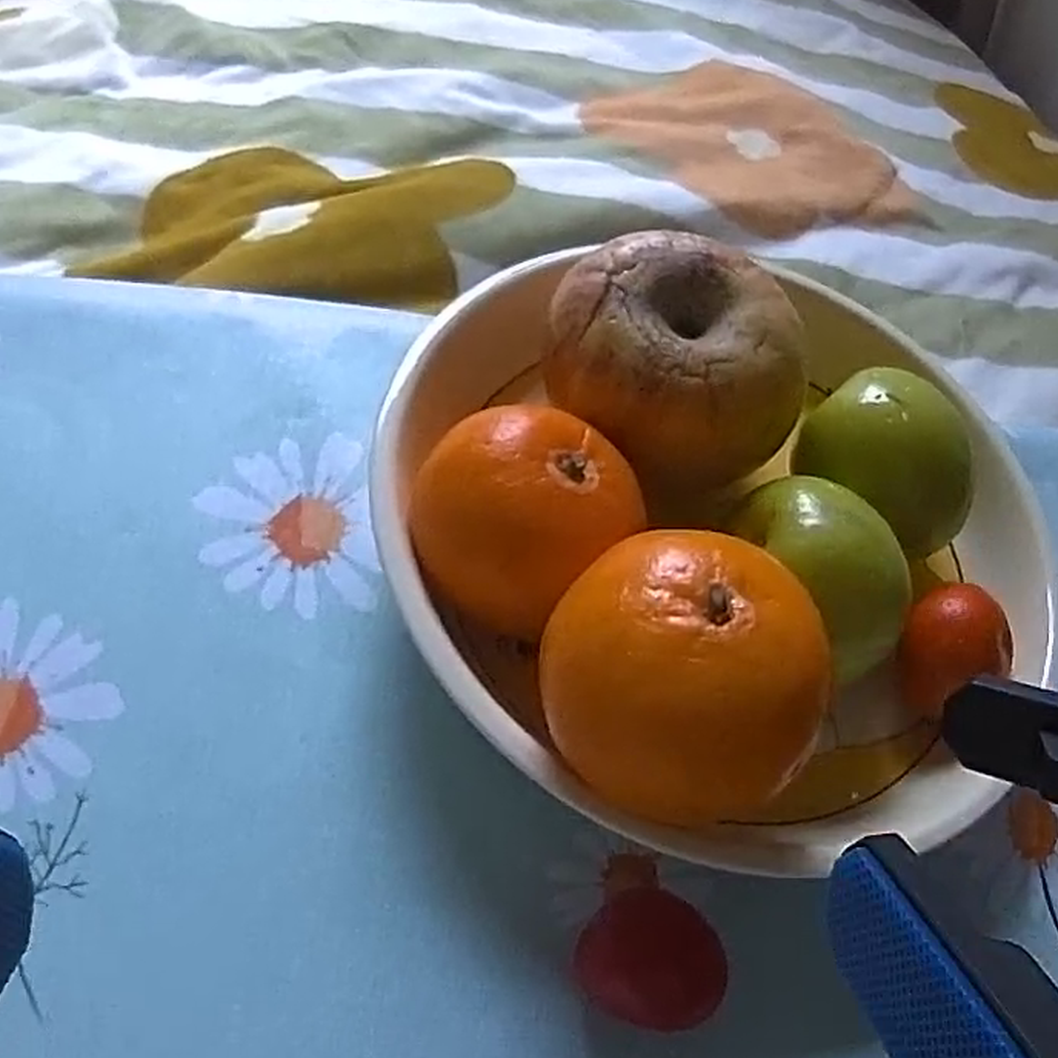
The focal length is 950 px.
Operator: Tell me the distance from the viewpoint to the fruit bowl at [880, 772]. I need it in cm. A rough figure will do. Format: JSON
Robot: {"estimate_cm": 23}
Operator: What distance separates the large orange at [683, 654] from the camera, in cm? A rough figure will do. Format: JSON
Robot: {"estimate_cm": 17}
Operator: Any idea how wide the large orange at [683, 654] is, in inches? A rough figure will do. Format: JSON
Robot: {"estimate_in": 2}
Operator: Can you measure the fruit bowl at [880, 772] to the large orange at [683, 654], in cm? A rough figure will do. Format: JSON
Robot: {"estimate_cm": 10}
